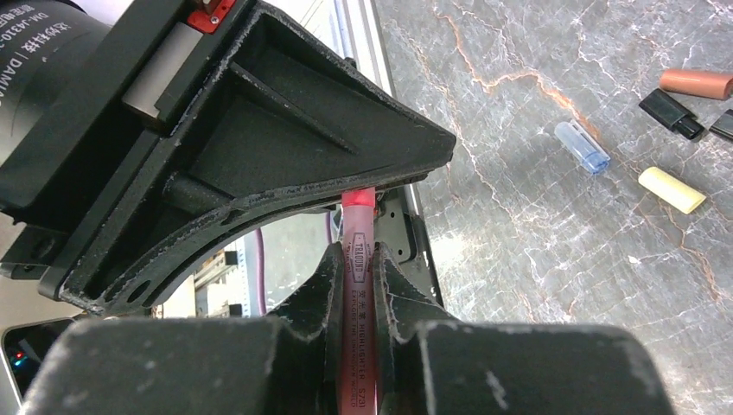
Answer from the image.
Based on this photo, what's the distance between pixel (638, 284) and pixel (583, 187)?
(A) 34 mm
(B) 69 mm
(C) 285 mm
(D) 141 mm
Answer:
(B) 69 mm
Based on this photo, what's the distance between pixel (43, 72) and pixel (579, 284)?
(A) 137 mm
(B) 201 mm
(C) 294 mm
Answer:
(C) 294 mm
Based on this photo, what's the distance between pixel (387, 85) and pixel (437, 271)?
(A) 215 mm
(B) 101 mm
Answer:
(A) 215 mm
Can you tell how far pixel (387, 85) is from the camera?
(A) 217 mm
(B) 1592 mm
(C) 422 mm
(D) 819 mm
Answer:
(C) 422 mm
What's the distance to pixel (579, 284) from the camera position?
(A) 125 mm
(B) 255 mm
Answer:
(B) 255 mm
